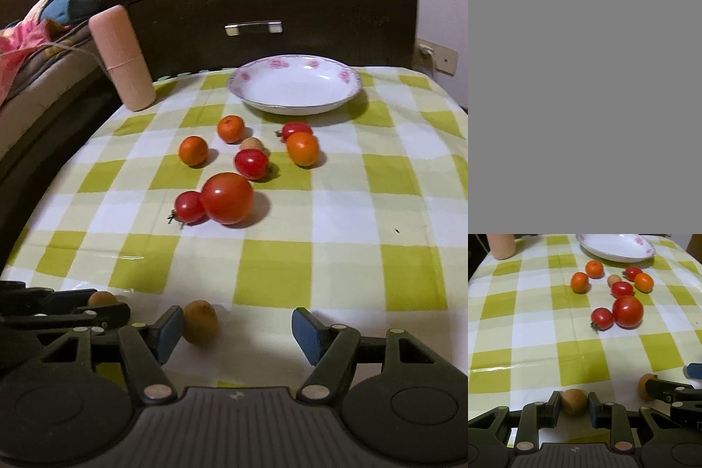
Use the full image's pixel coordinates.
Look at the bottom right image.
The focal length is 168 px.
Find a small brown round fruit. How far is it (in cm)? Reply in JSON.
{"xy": [574, 404], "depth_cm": 14.7}
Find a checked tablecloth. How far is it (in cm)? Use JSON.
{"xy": [531, 331], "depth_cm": 21.3}
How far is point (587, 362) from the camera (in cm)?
19.6
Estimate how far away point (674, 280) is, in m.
0.291
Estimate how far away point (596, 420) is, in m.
0.106
